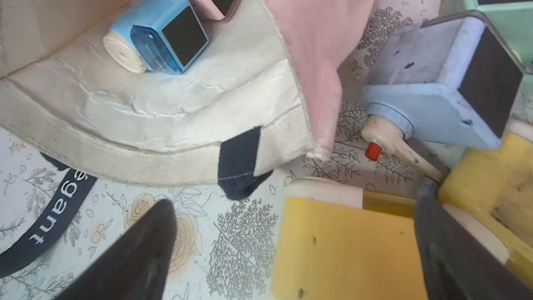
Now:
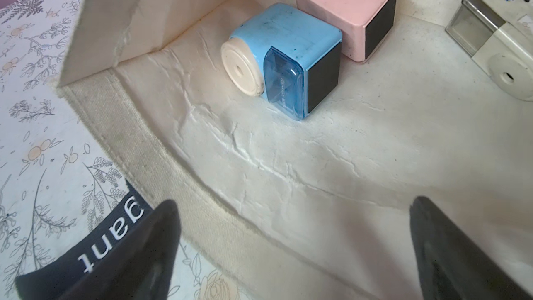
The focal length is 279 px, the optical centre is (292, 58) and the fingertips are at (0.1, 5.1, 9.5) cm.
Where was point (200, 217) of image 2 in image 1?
[110, 160]
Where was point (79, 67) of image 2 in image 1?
out of view
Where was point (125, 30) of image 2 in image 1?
out of view
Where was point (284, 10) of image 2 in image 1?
[146, 0]
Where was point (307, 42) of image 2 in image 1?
[158, 13]
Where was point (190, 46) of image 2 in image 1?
[77, 50]
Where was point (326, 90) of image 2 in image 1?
[196, 46]
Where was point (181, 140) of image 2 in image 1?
[85, 117]
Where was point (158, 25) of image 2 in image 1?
[32, 34]
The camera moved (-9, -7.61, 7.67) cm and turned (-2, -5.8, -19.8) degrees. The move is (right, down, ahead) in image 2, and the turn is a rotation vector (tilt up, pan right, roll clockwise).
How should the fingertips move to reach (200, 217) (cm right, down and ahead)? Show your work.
Same point in image 1: (110, 160)
Lens distortion: small
Without the rotation = (110, 160) rotated by (2, 5.8, 19.8) degrees = (129, 85)
Shift in y = 85 − 217 = -132 px
Pixels from centre = 85 − 58 = 27 px
Depth = (focal length × move down − pixels from centre × move ahead) / shift = (279 × (-7.61) − 27 × 7.67) / (-132) = (-2123.19 − 207.09) / (-132) = -2330.28 / (-132) = 17.7 cm
Right of the camera ≈ -5.8 cm
Down from the camera ≈ 9.4 cm
From the fingertips = (right, down, depth) − fingertips = (-5.8, 9.4, 17.7) − (0.1, 5.1, 9.5) = (-5.9, 4.3, 8.2) cm
Would the fingertips close on that exact spot? no
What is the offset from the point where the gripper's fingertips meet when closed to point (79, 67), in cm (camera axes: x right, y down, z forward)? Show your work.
Same point in image 1: out of view, so can't triangulate
Depth ≈ 15.1 cm
Right of the camera = (x − centre x) × depth / focal length = (79 − 292) × 15.1 / 279 = -11.5 cm
Down from the camera = (y − centre y) × depth / focal length = (67 − 58) × 15.1 / 279 = 0.5 cm
From the fingertips = (right, down, depth) − fingertips = (-11.5, 0.5, 15.1) − (0.1, 5.1, 9.5) = (-11.6, -4.6, 5.6) cm
Would the fingertips close on that exact spot? no
